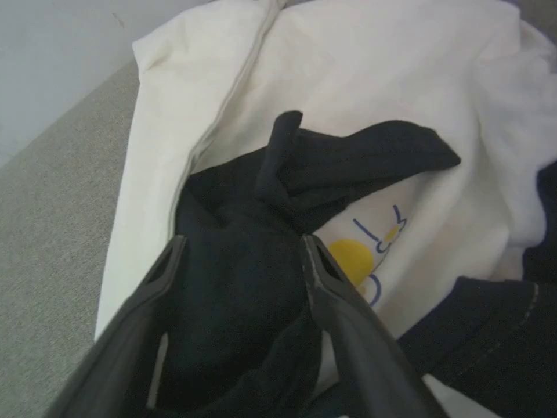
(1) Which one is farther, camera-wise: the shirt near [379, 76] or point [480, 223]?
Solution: The shirt near [379, 76].
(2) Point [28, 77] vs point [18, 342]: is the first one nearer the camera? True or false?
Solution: False.
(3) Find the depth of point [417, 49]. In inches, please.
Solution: Around 6.3 inches.
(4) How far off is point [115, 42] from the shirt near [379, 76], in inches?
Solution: Around 15.7 inches.
